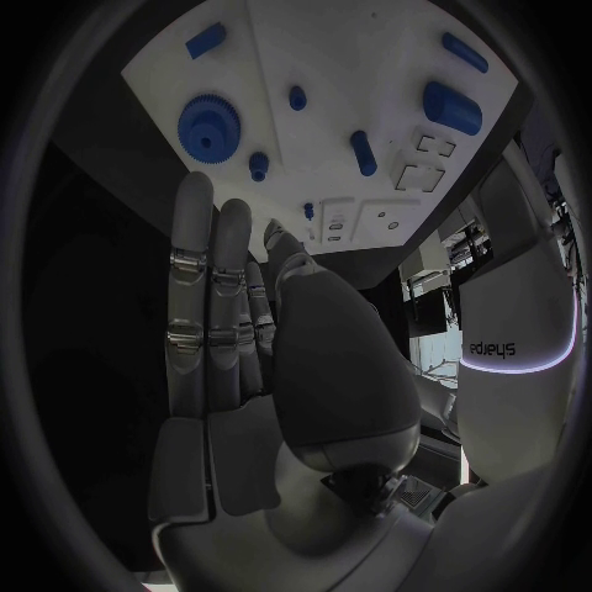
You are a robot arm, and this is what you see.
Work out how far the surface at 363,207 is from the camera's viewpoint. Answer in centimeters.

Approximately 23.3 centimeters.

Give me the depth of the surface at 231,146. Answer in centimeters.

Around 13.0 centimeters.

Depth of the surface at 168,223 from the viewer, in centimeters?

I'd estimate 22.8 centimeters.

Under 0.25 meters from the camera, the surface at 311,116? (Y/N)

Y

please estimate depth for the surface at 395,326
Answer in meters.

Depth: 1.400 meters.

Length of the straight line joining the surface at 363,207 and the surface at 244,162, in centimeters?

Close to 18.1 centimeters.

